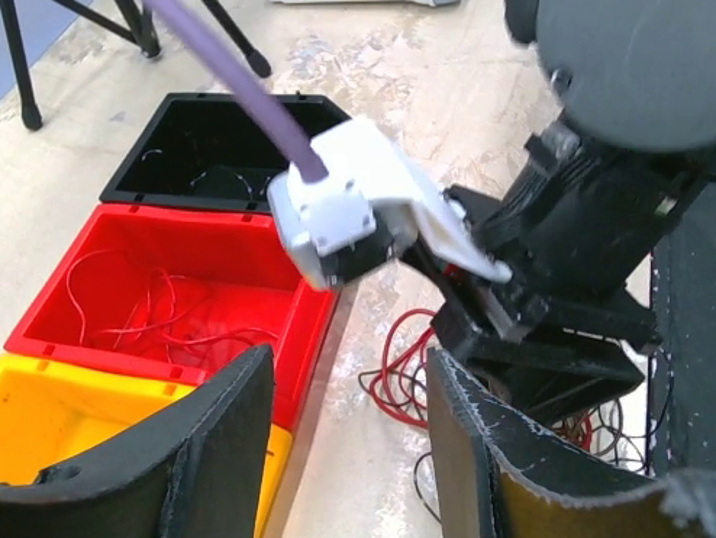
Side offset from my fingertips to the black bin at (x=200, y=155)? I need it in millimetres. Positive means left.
147
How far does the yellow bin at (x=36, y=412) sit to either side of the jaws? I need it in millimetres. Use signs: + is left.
209
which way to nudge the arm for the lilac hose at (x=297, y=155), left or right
left
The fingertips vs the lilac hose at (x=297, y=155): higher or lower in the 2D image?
Lower
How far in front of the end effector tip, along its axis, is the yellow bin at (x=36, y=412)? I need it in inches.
3.5
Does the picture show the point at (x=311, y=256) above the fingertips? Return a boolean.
True
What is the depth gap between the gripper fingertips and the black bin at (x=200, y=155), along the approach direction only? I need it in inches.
12.9
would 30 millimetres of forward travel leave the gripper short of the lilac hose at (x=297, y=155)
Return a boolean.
True
